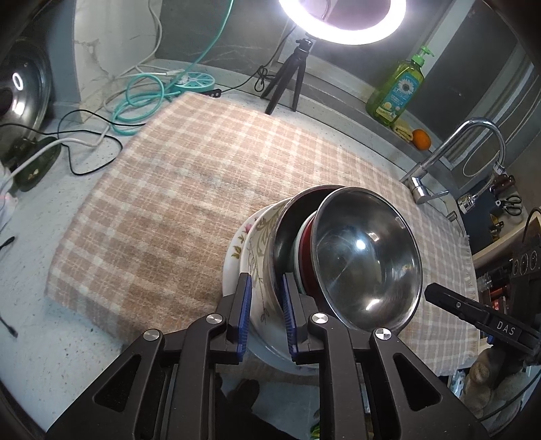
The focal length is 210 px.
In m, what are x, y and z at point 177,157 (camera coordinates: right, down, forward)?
(-0.128, -0.097, 0.266)

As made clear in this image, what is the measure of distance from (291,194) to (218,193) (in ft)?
0.338

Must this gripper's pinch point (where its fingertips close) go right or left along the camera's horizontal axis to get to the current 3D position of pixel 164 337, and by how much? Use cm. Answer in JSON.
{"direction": "left", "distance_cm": 4.0}

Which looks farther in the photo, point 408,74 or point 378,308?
point 408,74

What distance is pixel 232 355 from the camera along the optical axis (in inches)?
2.52

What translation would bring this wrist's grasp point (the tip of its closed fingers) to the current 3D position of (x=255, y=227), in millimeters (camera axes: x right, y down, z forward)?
(-10, -32, 58)

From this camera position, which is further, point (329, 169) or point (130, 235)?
point (329, 169)

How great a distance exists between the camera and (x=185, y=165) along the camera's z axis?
0.264 m

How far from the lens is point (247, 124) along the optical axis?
350 millimetres

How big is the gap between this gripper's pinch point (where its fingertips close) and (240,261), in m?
0.050

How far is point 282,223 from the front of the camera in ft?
0.443

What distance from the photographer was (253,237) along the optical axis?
0.186 metres

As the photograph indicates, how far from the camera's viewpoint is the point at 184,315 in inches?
7.18

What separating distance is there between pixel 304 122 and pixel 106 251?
505mm

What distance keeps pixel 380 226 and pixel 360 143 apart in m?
0.484

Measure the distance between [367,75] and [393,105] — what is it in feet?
0.507

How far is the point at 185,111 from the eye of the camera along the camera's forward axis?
32.1 centimetres

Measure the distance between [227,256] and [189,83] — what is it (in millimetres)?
445

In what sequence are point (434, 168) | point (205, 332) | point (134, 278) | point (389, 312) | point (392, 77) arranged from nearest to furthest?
point (205, 332) < point (389, 312) < point (134, 278) < point (392, 77) < point (434, 168)

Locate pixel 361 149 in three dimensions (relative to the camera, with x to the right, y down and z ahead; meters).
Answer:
(0.269, -0.214, 0.517)

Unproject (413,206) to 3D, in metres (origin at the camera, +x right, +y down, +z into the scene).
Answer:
(0.350, -0.044, 0.406)

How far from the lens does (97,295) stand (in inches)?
6.17

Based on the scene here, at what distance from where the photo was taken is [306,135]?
1.279 feet

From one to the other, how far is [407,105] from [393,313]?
739 mm

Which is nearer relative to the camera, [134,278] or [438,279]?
[134,278]

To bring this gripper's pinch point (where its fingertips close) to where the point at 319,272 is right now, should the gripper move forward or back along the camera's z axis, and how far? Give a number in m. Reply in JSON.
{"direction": "back", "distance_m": 0.025}

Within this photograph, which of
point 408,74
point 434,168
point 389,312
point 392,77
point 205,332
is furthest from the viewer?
point 434,168
